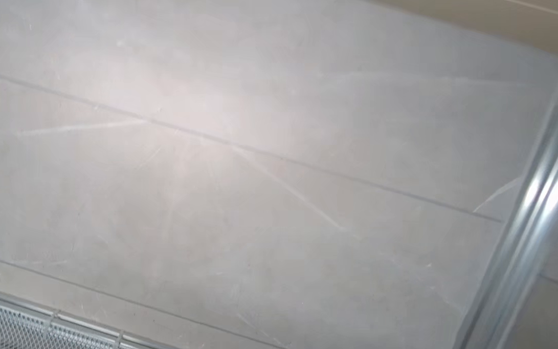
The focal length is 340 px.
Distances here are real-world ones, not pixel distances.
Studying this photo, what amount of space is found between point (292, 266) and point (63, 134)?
0.37 metres

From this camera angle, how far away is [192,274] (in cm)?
48.1

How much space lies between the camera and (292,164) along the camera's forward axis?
1.622 ft

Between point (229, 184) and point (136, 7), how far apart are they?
0.25 m

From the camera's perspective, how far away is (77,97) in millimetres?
430

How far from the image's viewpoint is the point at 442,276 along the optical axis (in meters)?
0.55

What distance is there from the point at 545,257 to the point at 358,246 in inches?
8.68

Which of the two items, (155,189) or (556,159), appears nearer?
(155,189)

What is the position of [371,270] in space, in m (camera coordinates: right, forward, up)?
(0.123, 0.529, -0.129)

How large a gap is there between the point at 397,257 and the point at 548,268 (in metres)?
0.17

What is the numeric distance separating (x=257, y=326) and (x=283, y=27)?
390 millimetres

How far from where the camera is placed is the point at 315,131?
0.50m

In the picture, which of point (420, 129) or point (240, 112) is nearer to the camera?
point (240, 112)

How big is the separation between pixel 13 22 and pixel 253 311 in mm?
507

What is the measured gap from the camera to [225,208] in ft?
1.58

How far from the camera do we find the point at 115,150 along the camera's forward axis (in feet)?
1.46

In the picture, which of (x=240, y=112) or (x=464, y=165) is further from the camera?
(x=464, y=165)

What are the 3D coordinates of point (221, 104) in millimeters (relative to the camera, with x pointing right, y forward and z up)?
(-81, 468, 88)

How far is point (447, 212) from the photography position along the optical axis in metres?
0.54

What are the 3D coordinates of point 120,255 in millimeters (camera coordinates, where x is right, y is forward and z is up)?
(-230, 459, -110)

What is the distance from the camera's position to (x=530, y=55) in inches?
21.17
